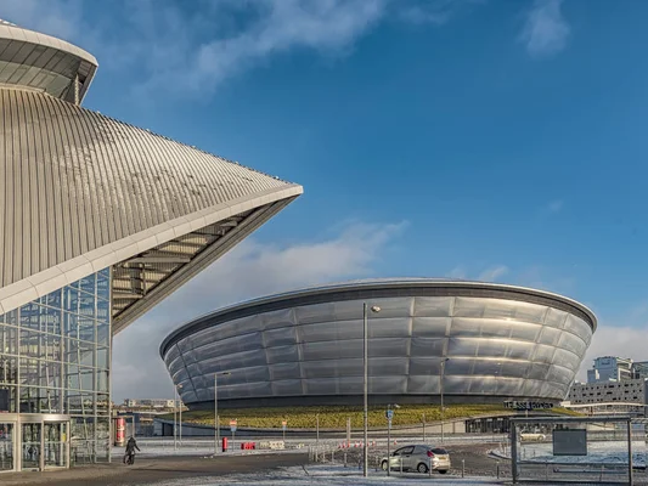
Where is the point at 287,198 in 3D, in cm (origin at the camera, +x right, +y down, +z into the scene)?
(-224, -272, 4835)

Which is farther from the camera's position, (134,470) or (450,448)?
(450,448)

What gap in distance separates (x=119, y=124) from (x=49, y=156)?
8.65 m

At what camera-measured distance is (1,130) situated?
38359 mm

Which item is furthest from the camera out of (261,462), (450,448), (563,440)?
(450,448)

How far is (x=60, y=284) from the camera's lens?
33.3 metres

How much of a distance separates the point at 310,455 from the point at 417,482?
2248cm

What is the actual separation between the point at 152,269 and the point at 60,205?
19480 mm

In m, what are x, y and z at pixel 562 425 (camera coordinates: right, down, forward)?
(9.33, 7.16, 31.03)

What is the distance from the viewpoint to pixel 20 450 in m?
37.2

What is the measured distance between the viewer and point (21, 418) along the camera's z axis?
36.9 metres

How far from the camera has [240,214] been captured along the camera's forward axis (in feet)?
157

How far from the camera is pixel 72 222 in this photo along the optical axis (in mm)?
35665

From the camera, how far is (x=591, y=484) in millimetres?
28535

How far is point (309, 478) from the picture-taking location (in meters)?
33.3

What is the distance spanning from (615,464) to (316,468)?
54.7 ft

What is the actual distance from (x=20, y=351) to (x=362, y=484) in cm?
1775

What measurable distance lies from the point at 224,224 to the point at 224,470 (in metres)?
16.2

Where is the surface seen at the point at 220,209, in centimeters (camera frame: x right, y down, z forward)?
(-548, -177, 4174)

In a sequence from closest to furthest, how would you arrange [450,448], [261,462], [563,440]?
1. [563,440]
2. [261,462]
3. [450,448]

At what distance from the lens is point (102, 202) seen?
124 feet

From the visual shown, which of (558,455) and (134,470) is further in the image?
(134,470)
